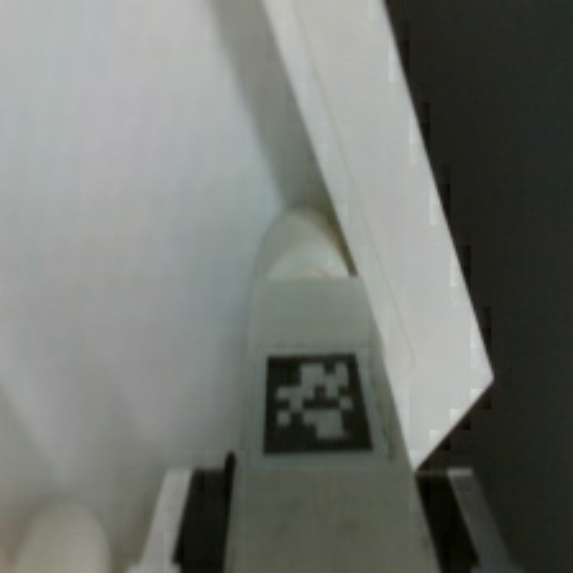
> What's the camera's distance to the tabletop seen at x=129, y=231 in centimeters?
14.3
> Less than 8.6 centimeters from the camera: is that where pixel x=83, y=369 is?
no
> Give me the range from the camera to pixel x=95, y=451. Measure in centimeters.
15.7
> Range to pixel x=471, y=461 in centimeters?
17.3
